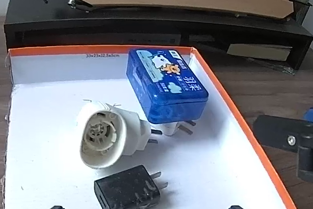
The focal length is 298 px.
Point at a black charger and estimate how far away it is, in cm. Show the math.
Pixel: (129, 193)
Opposite edges: (99, 203), (155, 181)
Size in pixels = √((155 - 99)² + (203 - 181)²) = 60 px
Actual size ≈ 5.0 cm
Depth = focal length × actual size / size in pixels = 298 × 5.0 / 60 = 24.8 cm
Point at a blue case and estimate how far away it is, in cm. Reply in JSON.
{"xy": [167, 86], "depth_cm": 27.6}
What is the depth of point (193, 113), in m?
0.291
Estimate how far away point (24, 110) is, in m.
0.309
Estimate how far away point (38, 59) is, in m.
0.321
